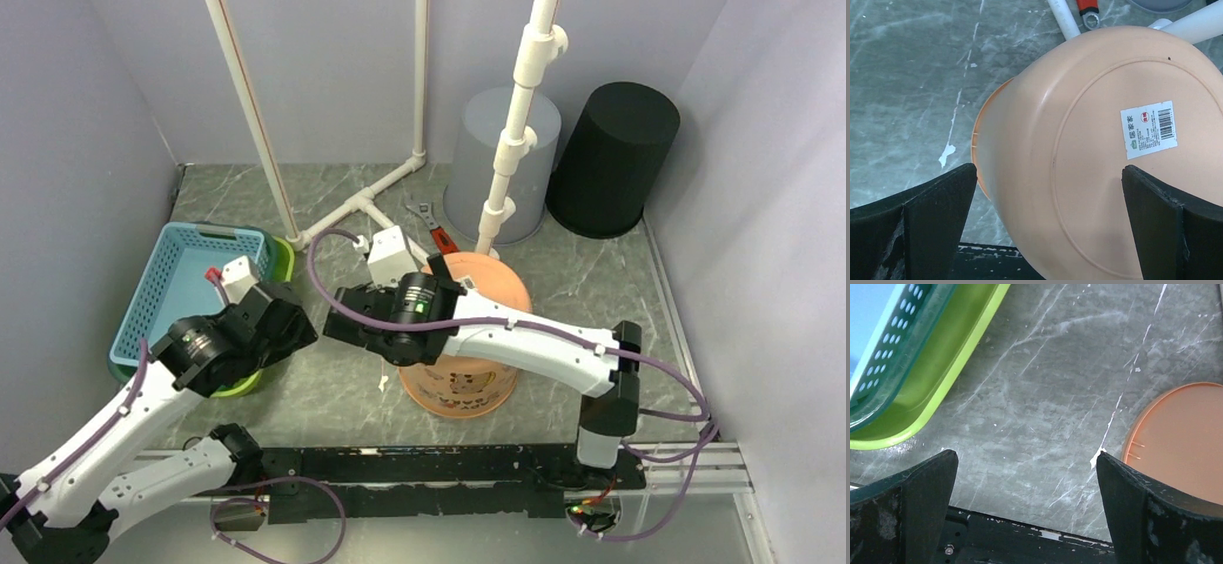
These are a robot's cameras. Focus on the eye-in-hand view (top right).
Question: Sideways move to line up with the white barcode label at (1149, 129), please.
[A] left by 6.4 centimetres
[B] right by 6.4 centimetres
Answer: B

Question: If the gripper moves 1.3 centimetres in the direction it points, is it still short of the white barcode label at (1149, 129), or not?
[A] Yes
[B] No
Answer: A

